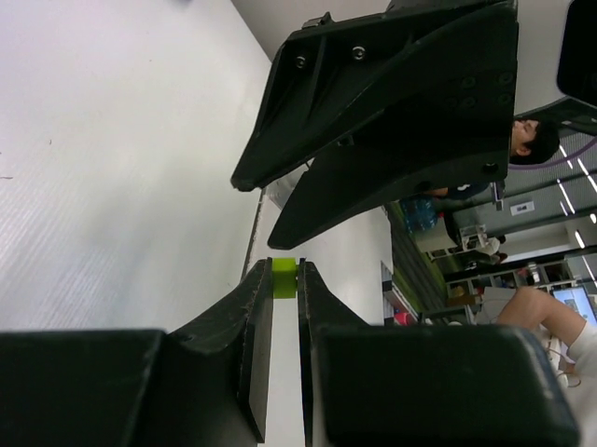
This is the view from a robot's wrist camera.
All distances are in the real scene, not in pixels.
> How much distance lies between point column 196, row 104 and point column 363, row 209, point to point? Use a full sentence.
The Euclidean distance from point column 196, row 104 to point column 363, row 209 measures 392 millimeters.
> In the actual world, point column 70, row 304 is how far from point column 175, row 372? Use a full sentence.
A string stretched from point column 70, row 304 to point column 175, row 372 would measure 300 millimeters.
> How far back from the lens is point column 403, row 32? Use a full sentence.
Point column 403, row 32 has a depth from the camera of 151 millimeters.
